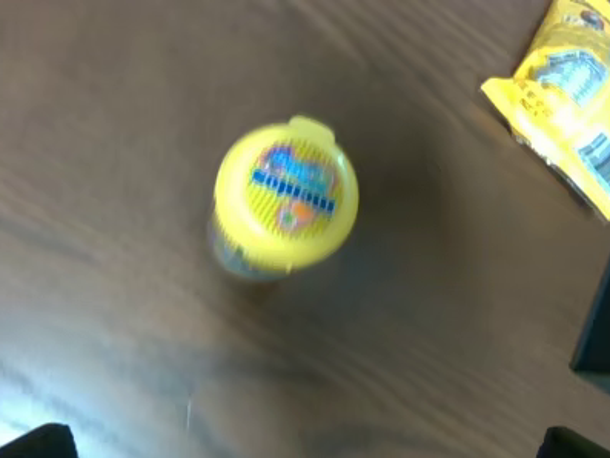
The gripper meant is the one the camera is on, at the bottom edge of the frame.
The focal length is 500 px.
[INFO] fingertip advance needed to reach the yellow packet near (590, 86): 23.3 cm.
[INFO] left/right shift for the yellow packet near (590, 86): Right: 16.5 cm.
